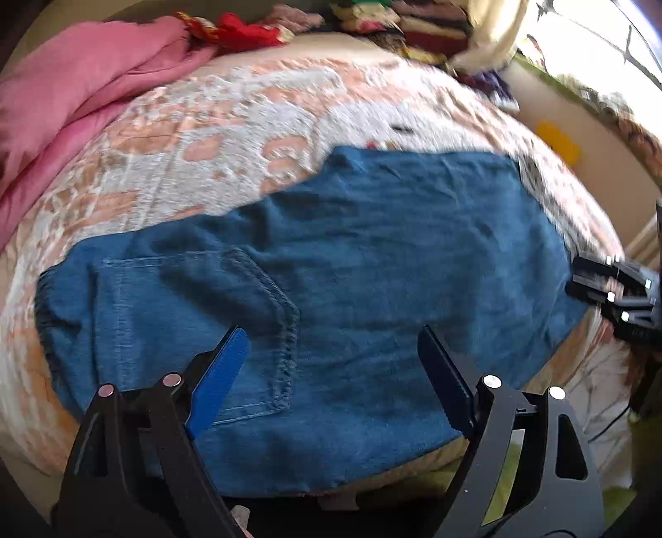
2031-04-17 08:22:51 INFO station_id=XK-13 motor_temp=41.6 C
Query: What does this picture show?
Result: A blue denim item with a stitched pocket lies on a round surface covered with a patterned cloth, with black gripper jaws in the foreground and folded fabrics behind.
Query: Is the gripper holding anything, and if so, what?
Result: It doesn't appear to be holding anything.
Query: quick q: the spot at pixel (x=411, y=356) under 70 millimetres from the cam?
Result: No.
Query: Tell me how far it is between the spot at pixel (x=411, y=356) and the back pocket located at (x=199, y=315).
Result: 121 millimetres.
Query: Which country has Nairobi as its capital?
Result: Kenya
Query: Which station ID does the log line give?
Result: XK-13
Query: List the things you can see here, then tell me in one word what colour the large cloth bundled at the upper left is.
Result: Pink
